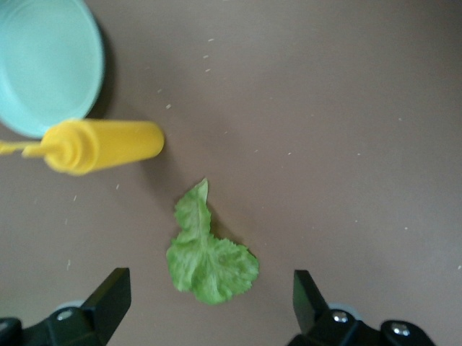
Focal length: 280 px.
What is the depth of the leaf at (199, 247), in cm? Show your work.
Actual size ~ 14.6 cm
Edge pixels: (174, 207), (231, 297)
Size in the image = sqrt((231 - 174)**2 + (297 - 207)**2) = 107 px
Distance = focal length * actual size / size in the image = 280 * 14.6 / 107 = 38.2 cm
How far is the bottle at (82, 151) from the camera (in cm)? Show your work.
Actual size ~ 4.7 cm
Edge pixels: (81, 120), (83, 174)
Size in the image = sqrt((83 - 81)**2 + (174 - 120)**2) = 54 px
Distance = focal length * actual size / size in the image = 280 * 4.7 / 54 = 24.4 cm
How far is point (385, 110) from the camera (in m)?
0.307
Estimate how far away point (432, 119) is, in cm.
29.9
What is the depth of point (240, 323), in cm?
38.8
